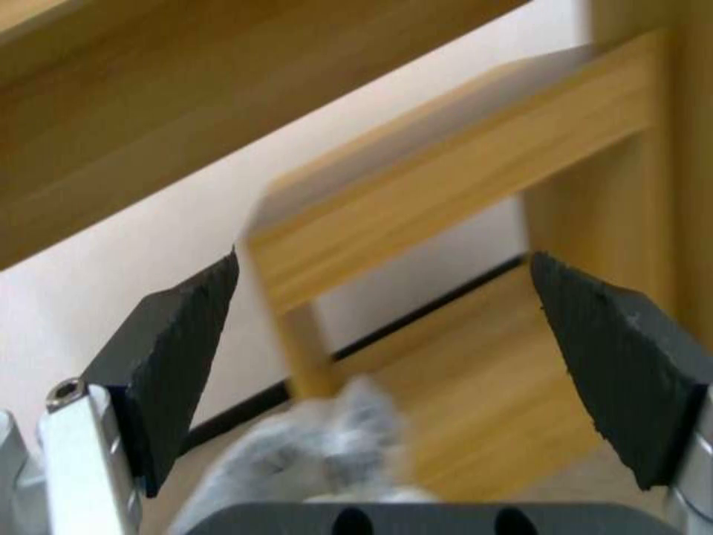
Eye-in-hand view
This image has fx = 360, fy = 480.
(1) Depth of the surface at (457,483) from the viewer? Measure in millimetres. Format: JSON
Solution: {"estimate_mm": 592}
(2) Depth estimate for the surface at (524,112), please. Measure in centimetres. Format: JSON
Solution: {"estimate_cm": 46.6}
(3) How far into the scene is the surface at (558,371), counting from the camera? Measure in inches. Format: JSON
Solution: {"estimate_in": 25.4}
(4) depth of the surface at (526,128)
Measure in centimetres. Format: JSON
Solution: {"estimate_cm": 47.0}
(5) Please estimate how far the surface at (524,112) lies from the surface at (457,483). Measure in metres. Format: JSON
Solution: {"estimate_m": 0.442}
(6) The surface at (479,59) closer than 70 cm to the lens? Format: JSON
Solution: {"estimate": false}
